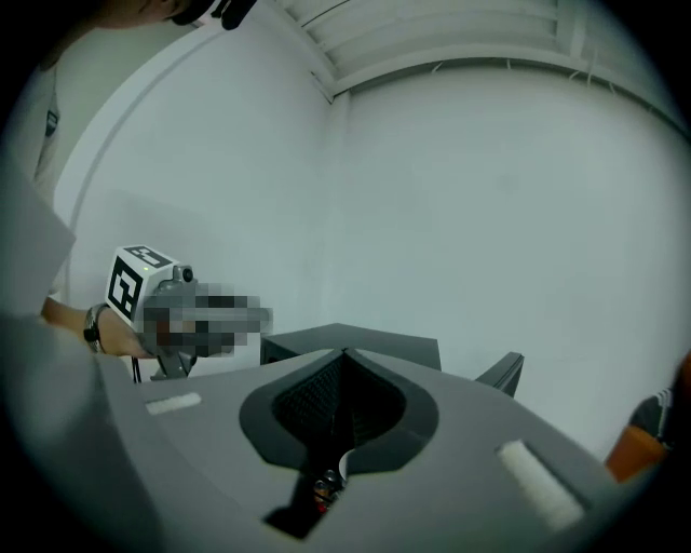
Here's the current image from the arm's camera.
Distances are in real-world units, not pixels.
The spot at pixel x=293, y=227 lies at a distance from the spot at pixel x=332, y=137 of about 29.4 in.
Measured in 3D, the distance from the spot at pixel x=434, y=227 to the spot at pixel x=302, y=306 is 27.4 in.
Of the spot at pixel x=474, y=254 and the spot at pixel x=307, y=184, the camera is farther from the spot at pixel x=307, y=184.
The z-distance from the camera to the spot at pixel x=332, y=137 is 36.1 in.
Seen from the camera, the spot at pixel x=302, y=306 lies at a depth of 30.9 in.
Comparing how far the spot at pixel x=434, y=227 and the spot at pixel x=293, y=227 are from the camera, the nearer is the spot at pixel x=434, y=227.
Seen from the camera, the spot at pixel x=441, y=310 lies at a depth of 21.6 in.
